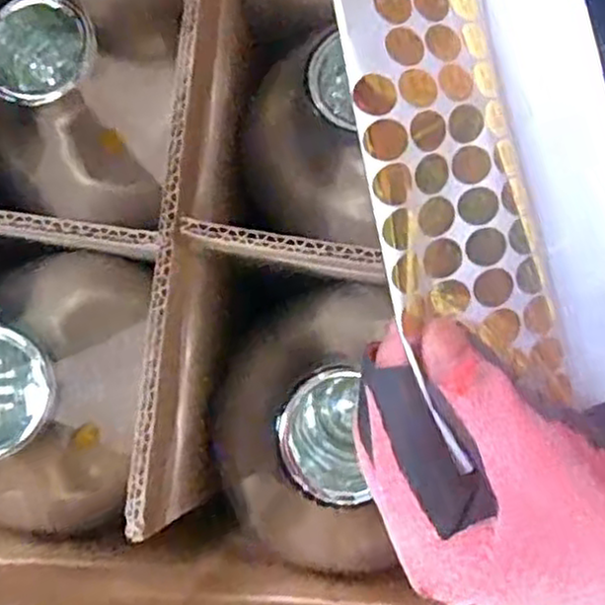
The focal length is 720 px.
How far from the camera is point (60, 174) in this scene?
0.371 meters

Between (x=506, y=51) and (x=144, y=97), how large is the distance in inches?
7.61

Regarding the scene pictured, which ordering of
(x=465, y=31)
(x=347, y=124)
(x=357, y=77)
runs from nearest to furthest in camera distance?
1. (x=357, y=77)
2. (x=465, y=31)
3. (x=347, y=124)

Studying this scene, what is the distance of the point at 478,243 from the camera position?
22.3 cm

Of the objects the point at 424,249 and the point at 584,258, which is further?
the point at 584,258

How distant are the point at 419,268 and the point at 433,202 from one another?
0.80 inches

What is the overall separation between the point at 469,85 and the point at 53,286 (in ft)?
0.746

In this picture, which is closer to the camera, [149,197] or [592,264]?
[592,264]

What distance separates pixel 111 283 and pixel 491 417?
0.221 m

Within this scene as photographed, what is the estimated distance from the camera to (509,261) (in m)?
0.227

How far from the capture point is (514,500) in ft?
0.665

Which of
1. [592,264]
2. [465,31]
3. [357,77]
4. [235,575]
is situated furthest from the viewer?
[235,575]

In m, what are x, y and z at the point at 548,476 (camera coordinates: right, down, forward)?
(0.067, 0.046, 0.200)

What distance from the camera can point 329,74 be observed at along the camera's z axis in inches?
11.81

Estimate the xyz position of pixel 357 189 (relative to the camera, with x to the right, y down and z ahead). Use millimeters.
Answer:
(26, -52, 325)

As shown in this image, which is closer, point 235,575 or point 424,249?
point 424,249

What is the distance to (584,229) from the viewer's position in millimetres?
242

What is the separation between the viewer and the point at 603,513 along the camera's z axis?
0.201 metres

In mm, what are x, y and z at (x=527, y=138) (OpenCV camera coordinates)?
(78, -57, 241)

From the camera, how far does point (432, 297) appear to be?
21.9cm

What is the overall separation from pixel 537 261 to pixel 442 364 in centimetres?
5.2

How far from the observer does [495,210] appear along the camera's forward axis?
0.223 metres
